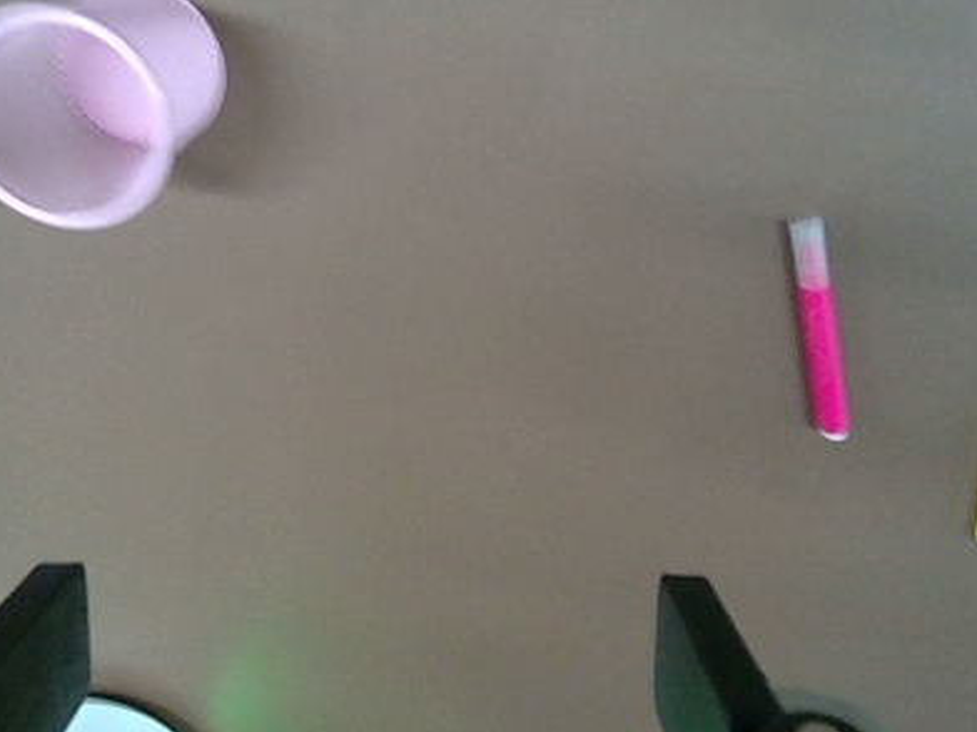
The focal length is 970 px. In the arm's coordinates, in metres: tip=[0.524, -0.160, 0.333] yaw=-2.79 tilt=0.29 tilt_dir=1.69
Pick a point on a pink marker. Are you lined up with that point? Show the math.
Pink marker: at (816, 300)
Where the gripper would land: (456, 148)
Offset right in the picture ≈ 0.184 m
Offset up in the picture ≈ -0.079 m
Picture right, in the arm's axes = (cos(yaw), sin(yaw)) = (cos(-2.79), sin(-2.79)) = (-0.939, -0.344)
Picture up, in the arm's axes = (-sin(yaw), cos(yaw)) = (0.344, -0.939)
Move = offset right × picture right + offset up × picture up = 0.184 × (-0.939, -0.344) + (-0.079) × (0.344, -0.939) = (-0.200, 0.011) m
New position = tip + move = (0.524, -0.160) + (-0.200, 0.011) = (0.324, -0.149) m
Length of the move = √((-0.200)² + 0.011²) = 0.200 m
Lined up (within 0.02 m)? 0.200 ≥ 0.02, so no
